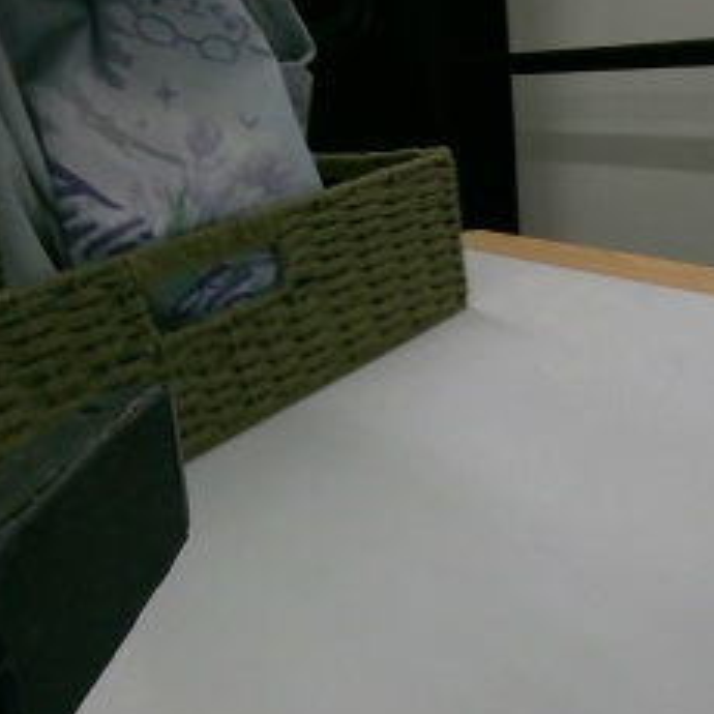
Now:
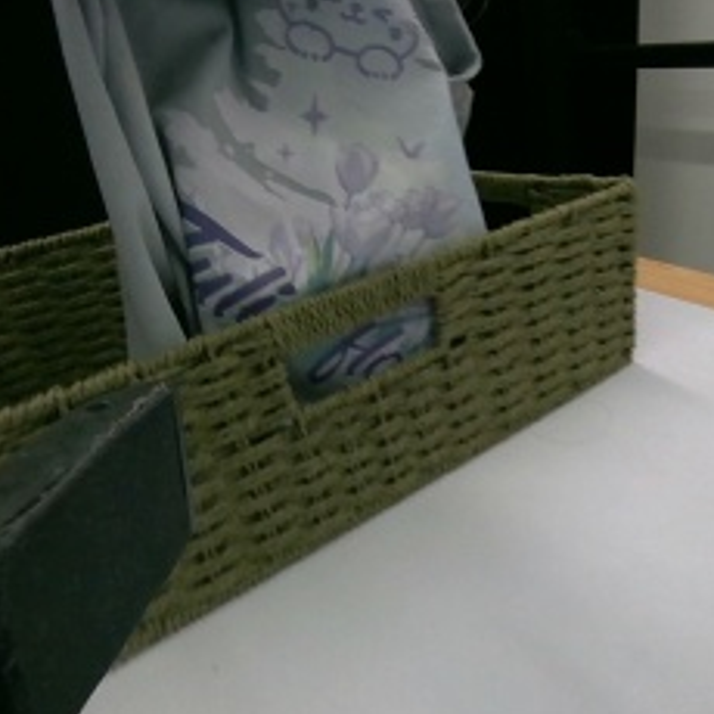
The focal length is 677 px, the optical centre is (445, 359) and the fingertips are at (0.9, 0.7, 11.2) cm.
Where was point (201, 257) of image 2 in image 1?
[68, 207]
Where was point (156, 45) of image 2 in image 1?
[22, 32]
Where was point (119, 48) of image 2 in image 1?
out of view
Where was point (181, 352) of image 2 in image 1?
[50, 283]
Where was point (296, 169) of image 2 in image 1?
[151, 137]
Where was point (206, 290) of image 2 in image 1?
[75, 235]
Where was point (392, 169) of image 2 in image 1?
[234, 137]
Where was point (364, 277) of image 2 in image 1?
[213, 226]
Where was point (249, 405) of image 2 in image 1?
[115, 330]
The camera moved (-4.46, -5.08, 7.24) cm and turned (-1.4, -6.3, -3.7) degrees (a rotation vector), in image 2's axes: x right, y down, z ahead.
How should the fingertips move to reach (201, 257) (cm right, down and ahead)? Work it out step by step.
Same point in image 1: (68, 207)
Lens distortion: small
Without the rotation = (68, 207) rotated by (1.4, 6.3, 3.7) degrees = (169, 177)
Parallax in y = 177 - 257 = -80 px
Pixels from centre = 177 - 359 = -182 px
Depth = (focal length * move down - pixels from centre * move ahead) / parallax = (677 * (-5.08) - (-182) * 7.24) / (-80) = (-3439.16 - (-1317.68)) / (-80) = -2121.48 / (-80) = 26.5 cm
Right of the camera = (x - centre x) * depth / focal length = (201 - 445) * 26.5 / 677 = -9.6 cm
Down from the camera = (y - centre y) * depth / focal length = (257 - 359) * 26.5 / 677 = -4.0 cm
From the fingertips = (right, down, depth) - fingertips = (-9.6, -4.0, 26.5) - (0.9, 0.7, 11.2) = (-10.5, -4.7, 15.3) cm
If I closed now, would that point be between the fingertips? no
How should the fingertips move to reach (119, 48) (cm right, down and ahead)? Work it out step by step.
Same point in image 1: out of view, so can't triangulate
Depth ≈ 24.5 cm
Right of the camera ≈ -11.9 cm
Down from the camera ≈ -11.4 cm
From the fingertips = (right, down, depth) - fingertips = (-11.9, -11.4, 24.5) - (0.9, 0.7, 11.2) = (-12.8, -12.1, 13.3) cm
If I closed now, would that point be between the fingertips? no
